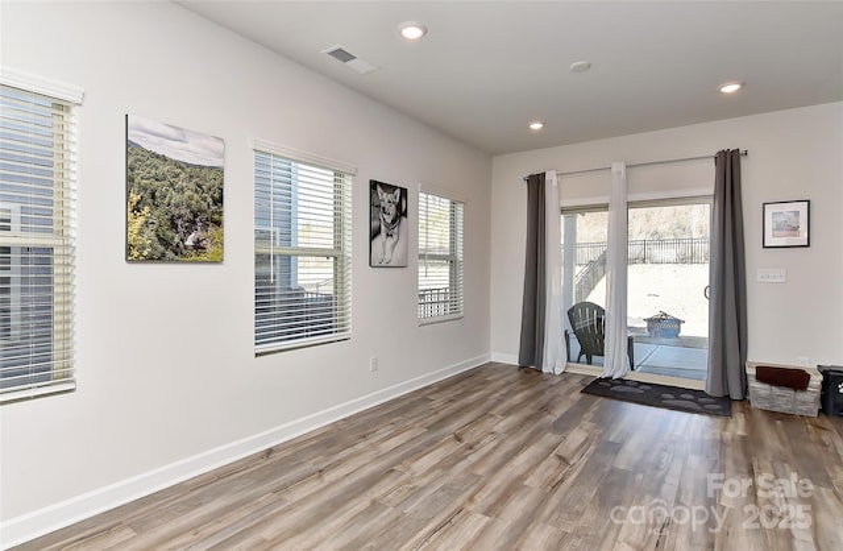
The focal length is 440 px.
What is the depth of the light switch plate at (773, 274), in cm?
426.6
